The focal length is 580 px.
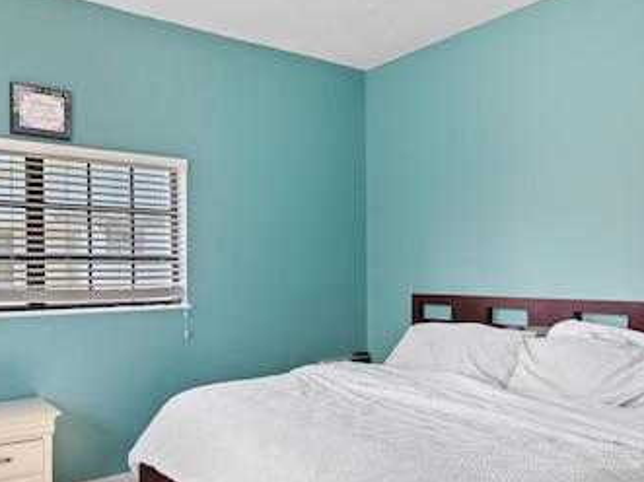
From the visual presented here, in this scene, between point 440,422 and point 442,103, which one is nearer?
point 440,422

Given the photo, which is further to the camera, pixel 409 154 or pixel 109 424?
pixel 409 154

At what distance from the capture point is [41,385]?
2.85 meters

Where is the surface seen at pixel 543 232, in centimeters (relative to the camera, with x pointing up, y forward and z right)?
(4, 357, 123)

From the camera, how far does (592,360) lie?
9.28ft

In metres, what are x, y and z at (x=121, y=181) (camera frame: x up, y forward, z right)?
(0.35, 3.27, -1.18)

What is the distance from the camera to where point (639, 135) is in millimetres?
3222

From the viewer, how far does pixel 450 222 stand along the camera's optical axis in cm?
403

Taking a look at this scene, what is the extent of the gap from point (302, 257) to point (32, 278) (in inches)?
73.1

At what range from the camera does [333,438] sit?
2.03m

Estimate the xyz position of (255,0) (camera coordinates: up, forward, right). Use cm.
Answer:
(133, 330, -39)

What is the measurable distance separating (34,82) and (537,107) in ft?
9.20

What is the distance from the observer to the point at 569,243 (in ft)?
11.4

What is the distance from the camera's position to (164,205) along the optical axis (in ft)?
11.3

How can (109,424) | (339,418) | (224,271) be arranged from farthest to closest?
(224,271), (109,424), (339,418)

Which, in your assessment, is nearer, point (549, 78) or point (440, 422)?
point (440, 422)

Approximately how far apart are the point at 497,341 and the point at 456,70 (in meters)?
1.78

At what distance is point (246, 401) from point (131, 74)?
6.59 feet

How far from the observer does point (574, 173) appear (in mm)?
3453

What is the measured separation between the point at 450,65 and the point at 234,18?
1452 mm

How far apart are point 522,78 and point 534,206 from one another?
0.75 meters

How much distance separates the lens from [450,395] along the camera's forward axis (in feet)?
8.87

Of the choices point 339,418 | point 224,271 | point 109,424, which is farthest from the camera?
point 224,271
